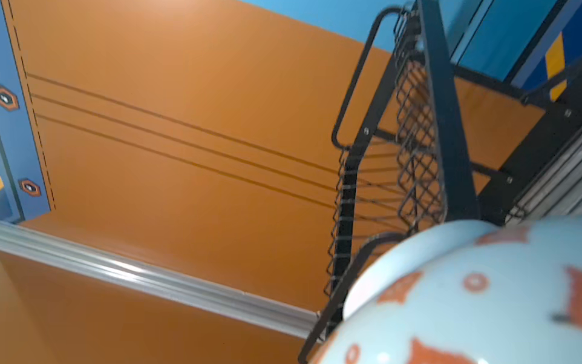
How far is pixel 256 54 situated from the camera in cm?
56.6

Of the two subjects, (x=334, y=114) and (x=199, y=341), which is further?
(x=199, y=341)

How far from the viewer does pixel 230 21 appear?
0.543 metres

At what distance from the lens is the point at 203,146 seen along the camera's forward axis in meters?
0.679

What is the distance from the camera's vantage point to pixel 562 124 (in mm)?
447

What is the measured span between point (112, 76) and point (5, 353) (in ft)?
1.792

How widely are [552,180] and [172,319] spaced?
2.462 ft

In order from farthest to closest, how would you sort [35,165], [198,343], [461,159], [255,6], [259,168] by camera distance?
1. [198,343]
2. [35,165]
3. [259,168]
4. [255,6]
5. [461,159]

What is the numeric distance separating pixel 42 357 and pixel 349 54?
2.499 ft

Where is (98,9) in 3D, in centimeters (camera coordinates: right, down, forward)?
(-25.9, -21.6, 55.9)

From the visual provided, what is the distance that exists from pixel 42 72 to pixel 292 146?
0.399 m

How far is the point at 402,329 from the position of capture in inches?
2.46

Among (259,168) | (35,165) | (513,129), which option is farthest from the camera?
(35,165)

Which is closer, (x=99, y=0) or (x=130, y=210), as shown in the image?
(x=99, y=0)

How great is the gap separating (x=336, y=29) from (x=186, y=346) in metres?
0.664

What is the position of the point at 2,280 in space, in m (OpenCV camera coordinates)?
(-0.610, 0.195, 0.838)

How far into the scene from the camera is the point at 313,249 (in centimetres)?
80.0

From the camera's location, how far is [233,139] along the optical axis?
0.661 metres

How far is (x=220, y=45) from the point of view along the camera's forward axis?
56.5 centimetres

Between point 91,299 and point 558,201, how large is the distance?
865 mm

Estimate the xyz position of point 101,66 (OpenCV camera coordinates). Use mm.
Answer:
(-282, -159, 613)

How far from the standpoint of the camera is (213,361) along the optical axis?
84.1 cm

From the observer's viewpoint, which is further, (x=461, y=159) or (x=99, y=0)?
(x=99, y=0)
